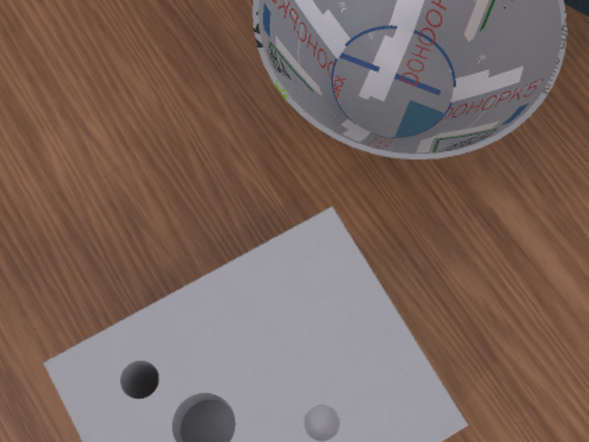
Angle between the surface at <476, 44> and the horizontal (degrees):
57
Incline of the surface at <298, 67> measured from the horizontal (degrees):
58
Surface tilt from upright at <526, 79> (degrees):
29
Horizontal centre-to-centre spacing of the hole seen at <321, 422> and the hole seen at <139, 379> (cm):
6.9
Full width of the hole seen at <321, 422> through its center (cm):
1.3
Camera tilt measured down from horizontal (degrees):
71
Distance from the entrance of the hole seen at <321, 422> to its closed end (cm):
0.3
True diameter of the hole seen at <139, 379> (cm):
1.4
